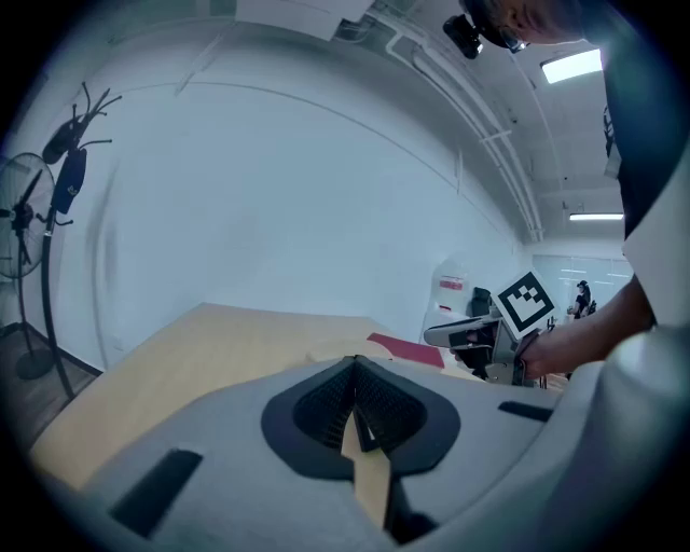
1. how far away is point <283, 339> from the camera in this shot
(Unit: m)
0.553
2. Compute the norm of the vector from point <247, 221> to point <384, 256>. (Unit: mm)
866
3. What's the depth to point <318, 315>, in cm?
93.6
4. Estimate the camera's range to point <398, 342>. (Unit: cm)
58.9
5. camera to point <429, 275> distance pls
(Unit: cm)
131.7
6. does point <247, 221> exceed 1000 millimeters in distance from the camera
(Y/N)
N
